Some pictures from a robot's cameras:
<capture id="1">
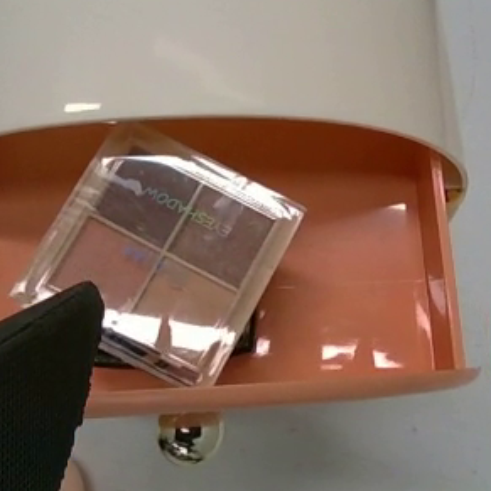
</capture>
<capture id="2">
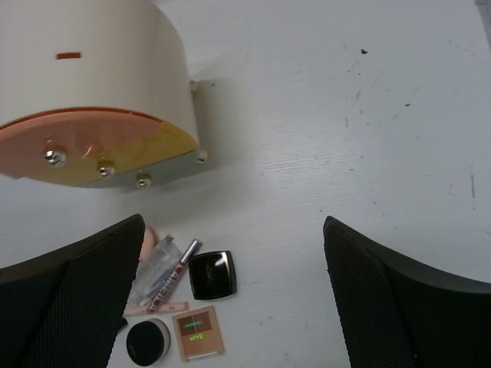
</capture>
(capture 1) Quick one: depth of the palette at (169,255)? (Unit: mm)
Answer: 206
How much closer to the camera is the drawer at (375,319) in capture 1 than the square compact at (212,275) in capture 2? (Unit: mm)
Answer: 180
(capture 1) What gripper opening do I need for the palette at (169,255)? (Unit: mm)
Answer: 68
